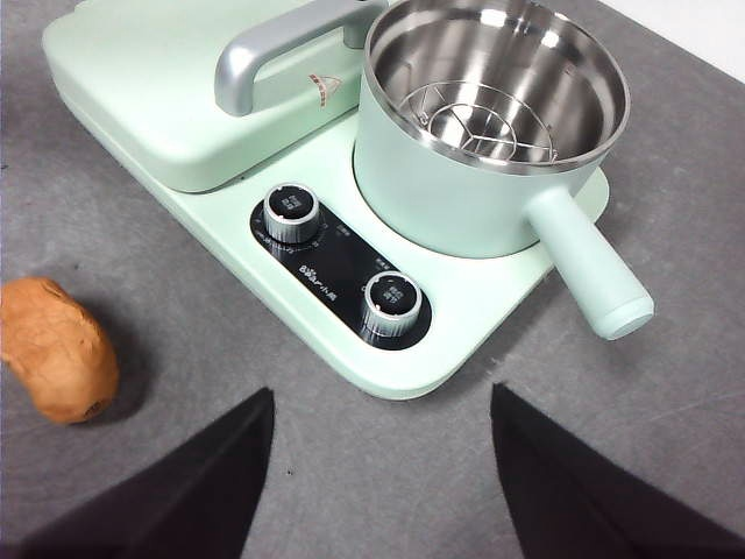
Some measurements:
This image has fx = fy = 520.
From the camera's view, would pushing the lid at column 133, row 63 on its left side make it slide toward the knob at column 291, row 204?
Yes.
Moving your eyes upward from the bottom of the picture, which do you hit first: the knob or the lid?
The knob.
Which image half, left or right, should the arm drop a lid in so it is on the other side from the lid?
Right.
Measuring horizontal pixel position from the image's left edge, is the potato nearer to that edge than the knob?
Yes.
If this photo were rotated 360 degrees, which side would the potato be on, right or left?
Left.
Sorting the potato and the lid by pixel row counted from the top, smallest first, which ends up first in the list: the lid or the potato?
The lid.
